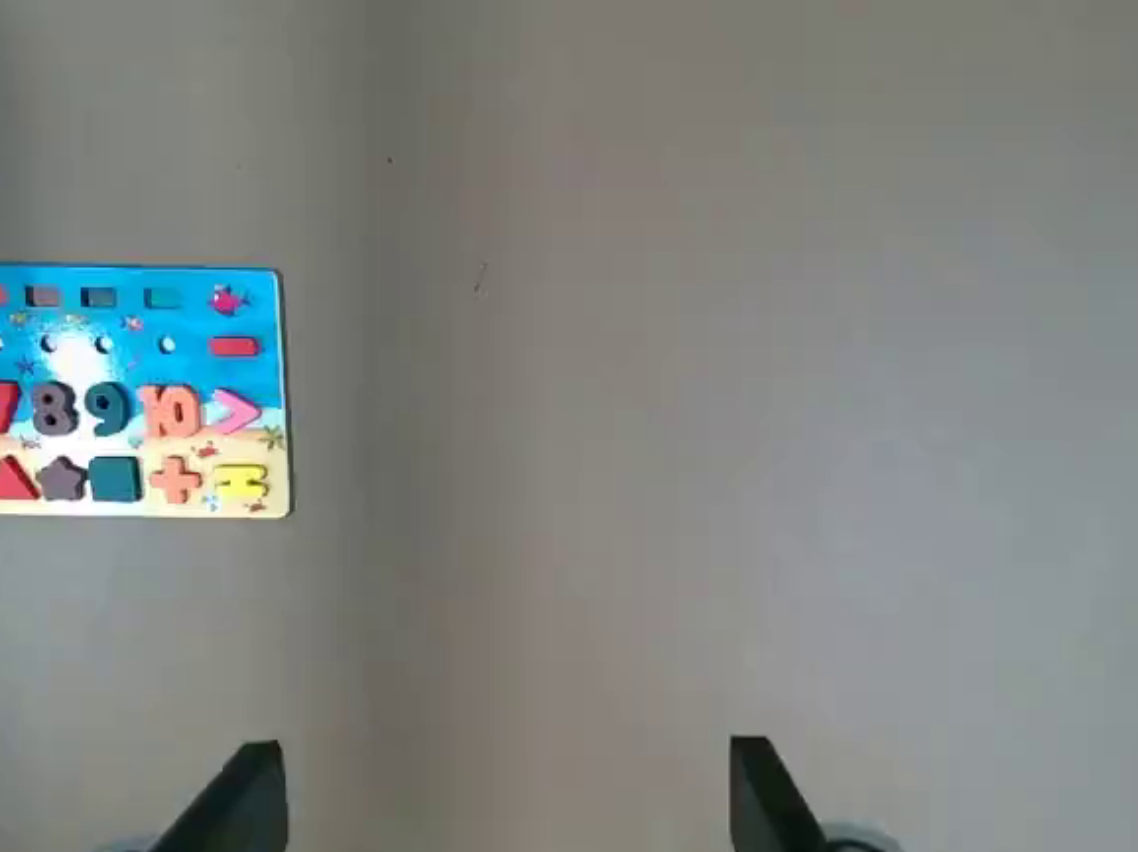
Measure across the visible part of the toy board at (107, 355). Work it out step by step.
Actual size ~ 17.8 cm
Edges: (107, 266), (107, 514)
Size in pixels = 514 - 266 = 248 px
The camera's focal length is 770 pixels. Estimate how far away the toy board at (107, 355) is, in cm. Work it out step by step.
Depth = focal length * actual size / size in pixels = 770 * 17.8 / 248 = 55.3 cm
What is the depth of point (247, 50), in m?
0.498
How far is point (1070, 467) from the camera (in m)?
0.551
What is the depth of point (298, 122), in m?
0.508
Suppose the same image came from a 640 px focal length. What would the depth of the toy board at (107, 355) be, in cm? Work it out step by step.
Depth = focal length * actual size / size in pixels = 640 * 17.8 / 248 = 45.9 cm
